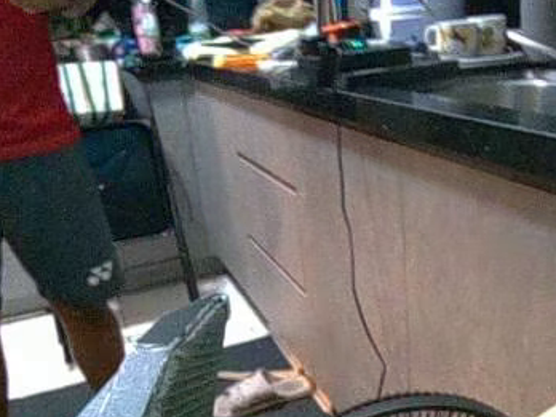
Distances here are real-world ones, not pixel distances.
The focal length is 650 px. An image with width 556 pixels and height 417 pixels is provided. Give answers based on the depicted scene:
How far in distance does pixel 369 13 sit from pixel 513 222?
1085 mm

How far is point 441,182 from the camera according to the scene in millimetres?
812

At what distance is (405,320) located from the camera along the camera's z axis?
974 millimetres

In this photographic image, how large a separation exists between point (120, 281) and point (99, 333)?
10.4 cm

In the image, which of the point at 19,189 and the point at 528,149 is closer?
the point at 528,149

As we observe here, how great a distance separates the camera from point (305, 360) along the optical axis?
147.2cm

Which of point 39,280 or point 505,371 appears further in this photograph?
point 39,280

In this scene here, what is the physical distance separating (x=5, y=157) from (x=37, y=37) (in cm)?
19.8

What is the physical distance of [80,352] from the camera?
1.262m

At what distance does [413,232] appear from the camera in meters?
0.907

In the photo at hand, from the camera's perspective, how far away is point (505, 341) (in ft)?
2.423

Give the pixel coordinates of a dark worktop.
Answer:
(521,114)

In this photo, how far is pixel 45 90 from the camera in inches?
43.73

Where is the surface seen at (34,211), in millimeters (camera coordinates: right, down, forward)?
(-403, 7, 1122)

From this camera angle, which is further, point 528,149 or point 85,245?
point 85,245

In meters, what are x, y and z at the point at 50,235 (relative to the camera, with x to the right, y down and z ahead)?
(-0.384, 0.048, 1.143)

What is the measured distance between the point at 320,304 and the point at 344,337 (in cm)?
11.2

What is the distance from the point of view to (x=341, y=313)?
3.983 ft
